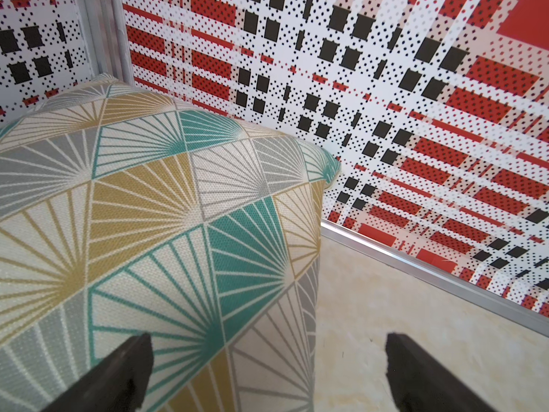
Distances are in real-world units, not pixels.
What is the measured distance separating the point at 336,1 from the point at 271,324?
13.17 inches

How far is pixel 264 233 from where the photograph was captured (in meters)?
0.20

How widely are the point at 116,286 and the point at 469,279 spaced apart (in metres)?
0.58

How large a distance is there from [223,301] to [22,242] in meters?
0.12

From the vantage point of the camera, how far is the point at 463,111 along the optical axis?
1.082 feet

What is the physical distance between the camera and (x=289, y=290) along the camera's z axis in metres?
0.19

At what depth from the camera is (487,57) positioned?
28.9 centimetres

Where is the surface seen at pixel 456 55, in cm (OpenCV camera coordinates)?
(20.9, -16.3, 29.6)

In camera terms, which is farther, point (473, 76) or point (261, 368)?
point (473, 76)

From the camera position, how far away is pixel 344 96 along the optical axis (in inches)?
14.25

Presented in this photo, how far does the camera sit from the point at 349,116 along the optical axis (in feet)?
1.24

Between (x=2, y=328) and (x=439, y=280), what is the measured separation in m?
0.55

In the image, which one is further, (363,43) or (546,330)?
(546,330)

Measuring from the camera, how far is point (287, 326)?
17.3 centimetres

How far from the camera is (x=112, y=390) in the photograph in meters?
0.07

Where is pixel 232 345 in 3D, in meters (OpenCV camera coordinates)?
(-0.024, 0.075, 0.145)

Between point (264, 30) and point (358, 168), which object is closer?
point (264, 30)

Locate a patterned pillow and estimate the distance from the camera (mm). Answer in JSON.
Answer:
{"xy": [98, 215], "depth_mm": 157}
